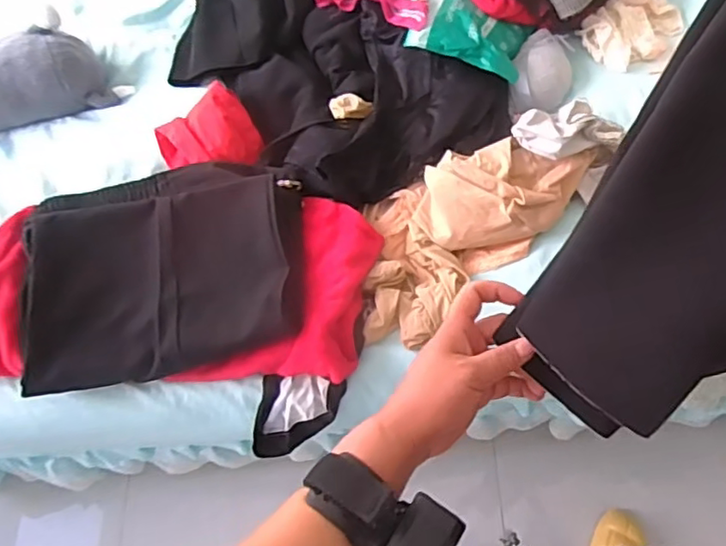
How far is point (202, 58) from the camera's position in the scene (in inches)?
40.20

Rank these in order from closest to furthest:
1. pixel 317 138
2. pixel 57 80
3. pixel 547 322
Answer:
pixel 547 322 → pixel 317 138 → pixel 57 80

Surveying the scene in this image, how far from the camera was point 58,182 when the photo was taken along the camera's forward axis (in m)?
1.00

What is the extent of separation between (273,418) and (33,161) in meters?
0.57

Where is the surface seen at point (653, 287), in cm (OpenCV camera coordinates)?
(16.4, 0.8, 32.0)

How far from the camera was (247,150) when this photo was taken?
93.5cm

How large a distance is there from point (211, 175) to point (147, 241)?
0.12 metres

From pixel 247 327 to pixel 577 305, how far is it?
52.5 centimetres

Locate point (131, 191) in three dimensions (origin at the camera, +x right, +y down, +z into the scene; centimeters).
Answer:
(-32.2, -12.1, 92.4)

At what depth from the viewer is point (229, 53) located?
101.1cm

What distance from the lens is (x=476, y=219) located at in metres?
0.83

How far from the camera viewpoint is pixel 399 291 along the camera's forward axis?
0.82 m

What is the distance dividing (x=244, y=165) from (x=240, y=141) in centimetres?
3.9

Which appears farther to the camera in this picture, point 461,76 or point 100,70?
point 100,70

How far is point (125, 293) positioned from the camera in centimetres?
85.8

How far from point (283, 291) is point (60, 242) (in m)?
0.30

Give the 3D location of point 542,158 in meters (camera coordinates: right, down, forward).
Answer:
(0.263, -0.168, 0.844)

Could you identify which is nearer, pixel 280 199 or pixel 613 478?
pixel 280 199

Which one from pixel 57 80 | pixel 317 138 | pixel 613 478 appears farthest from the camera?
pixel 613 478

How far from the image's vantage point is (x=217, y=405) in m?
0.85

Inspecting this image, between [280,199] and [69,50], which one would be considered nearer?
[280,199]

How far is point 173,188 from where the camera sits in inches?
35.52

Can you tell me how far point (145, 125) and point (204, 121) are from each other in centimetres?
12.8
